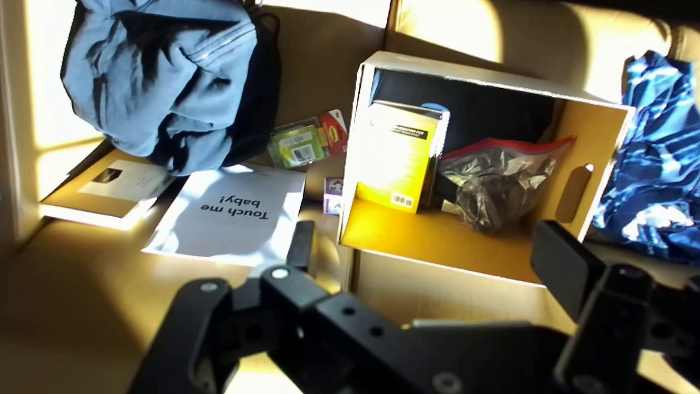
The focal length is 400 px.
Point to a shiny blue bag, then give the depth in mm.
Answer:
(656, 164), 846 mm

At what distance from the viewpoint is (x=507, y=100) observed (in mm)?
791

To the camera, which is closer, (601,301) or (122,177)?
(601,301)

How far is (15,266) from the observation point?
648mm

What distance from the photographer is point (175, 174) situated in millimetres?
808

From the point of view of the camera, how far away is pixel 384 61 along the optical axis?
2.211ft

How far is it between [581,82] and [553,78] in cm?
6.2

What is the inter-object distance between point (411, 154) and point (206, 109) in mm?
399

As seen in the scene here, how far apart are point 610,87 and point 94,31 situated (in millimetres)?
1015

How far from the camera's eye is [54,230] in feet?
2.364

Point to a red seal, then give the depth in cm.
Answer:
(497, 180), 82.2 cm

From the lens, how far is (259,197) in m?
0.817

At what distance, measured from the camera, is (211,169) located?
864 millimetres

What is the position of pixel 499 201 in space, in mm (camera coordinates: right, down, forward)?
(300, 7, 822)

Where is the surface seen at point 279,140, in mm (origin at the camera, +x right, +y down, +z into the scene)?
(-156, -124, 862)

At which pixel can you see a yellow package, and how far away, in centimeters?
[394, 159], 82.1 centimeters

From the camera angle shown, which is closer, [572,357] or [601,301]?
[572,357]

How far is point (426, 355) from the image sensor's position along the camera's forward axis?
0.076 metres

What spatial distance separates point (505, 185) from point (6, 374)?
2.799ft
